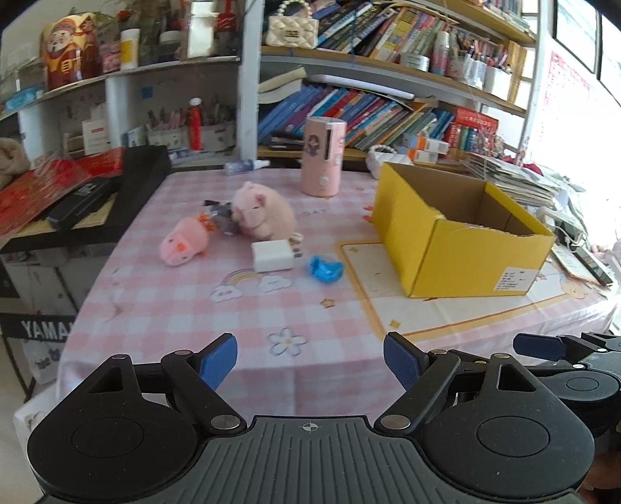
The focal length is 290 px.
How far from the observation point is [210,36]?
1.545ft

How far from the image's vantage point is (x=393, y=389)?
1.109 ft

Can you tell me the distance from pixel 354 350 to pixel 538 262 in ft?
1.08

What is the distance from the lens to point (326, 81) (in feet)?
2.18

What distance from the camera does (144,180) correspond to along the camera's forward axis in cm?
54.4

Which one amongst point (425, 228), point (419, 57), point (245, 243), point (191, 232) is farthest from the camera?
point (419, 57)

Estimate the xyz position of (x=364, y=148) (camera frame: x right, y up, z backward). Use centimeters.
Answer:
(16.4, 37.0, -83.7)

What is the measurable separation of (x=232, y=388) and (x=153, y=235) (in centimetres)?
30.4

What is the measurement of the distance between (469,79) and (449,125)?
0.642 ft

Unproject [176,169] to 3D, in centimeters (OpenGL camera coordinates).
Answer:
(-38.1, 27.8, -72.3)

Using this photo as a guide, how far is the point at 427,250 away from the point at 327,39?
661 mm

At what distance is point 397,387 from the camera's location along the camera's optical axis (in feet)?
1.10

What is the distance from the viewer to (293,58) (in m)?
0.66

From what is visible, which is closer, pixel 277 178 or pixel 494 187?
pixel 494 187

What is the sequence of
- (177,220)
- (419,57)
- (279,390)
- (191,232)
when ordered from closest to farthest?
1. (279,390)
2. (191,232)
3. (177,220)
4. (419,57)

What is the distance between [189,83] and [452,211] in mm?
905

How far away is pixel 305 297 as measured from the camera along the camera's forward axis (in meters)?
0.36

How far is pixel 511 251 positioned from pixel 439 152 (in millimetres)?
615

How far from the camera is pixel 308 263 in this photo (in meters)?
0.41

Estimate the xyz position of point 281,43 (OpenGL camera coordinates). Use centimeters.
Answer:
(-7.4, 55.0, -54.9)

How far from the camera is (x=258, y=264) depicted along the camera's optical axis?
0.38 metres

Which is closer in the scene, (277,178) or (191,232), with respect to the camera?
(191,232)

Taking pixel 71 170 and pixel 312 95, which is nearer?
pixel 71 170
